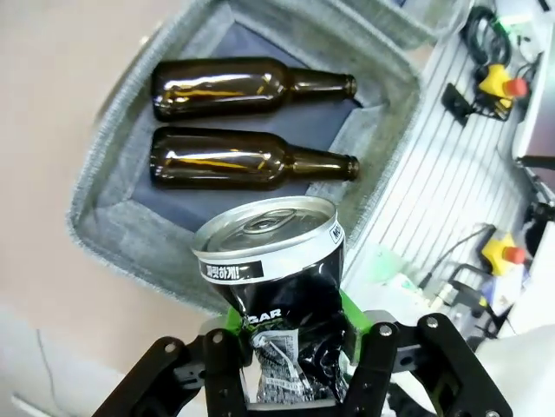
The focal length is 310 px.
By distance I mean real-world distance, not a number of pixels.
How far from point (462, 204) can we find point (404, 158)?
17.3 cm

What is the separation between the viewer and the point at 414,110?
0.871 feet

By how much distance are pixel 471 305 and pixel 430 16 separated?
564mm

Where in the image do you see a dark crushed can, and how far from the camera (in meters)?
(275, 291), 0.107 meters

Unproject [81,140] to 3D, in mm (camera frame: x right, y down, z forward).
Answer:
(-195, -72, 264)

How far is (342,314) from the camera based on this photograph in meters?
0.117

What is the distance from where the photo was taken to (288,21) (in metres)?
0.280

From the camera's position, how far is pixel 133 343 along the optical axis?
0.306 metres

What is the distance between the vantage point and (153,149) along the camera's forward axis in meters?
0.244

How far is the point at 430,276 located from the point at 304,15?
49.7 centimetres

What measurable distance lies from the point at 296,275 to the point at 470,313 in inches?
25.93

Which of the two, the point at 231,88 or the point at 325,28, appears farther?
the point at 325,28

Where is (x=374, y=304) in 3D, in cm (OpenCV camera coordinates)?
(15.5, 14.7, 47.8)

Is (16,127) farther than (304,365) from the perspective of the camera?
Yes

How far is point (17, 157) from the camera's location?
0.804ft

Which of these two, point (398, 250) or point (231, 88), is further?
point (398, 250)

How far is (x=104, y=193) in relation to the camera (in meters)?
0.247

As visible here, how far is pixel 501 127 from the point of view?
1.881 feet
